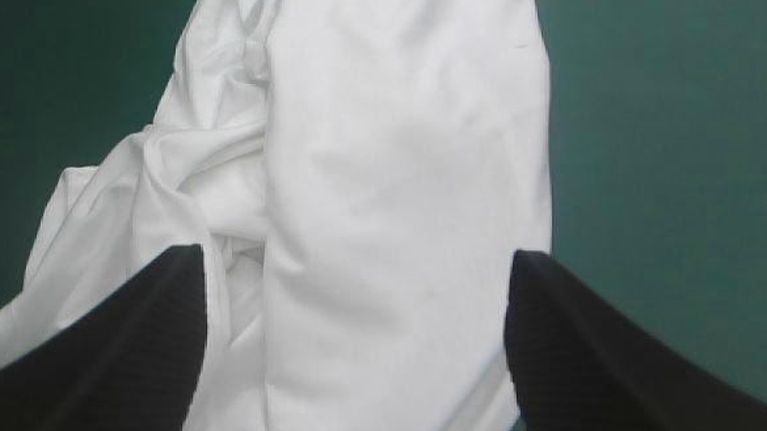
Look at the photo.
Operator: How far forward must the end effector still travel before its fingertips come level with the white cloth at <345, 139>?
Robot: Around 199 mm forward.
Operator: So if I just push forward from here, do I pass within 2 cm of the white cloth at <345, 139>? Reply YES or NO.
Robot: NO
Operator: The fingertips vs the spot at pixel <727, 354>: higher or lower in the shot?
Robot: In the shot, the fingertips appear higher than the spot at pixel <727, 354>.
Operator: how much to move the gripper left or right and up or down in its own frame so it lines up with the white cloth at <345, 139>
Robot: Go 4 mm left and 50 mm down.
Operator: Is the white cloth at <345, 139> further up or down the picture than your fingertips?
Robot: The white cloth at <345, 139> is further up in the picture.
